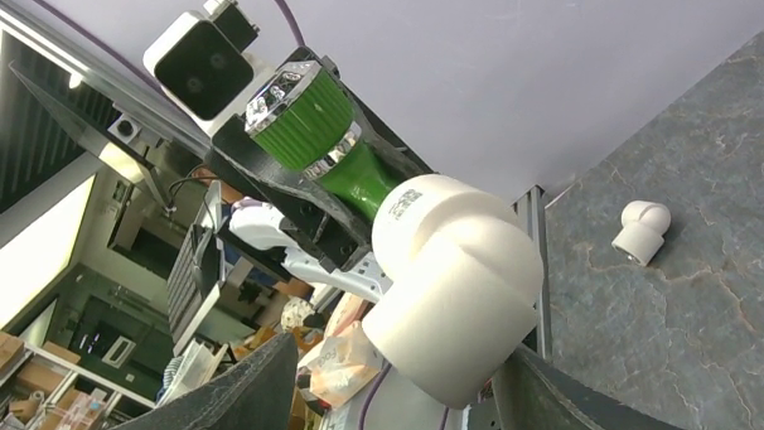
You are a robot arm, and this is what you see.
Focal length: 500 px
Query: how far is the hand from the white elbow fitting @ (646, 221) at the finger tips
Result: About 39.4 centimetres
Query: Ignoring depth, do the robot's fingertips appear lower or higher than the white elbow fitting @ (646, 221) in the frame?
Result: Lower
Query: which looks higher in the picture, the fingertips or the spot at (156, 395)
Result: The fingertips
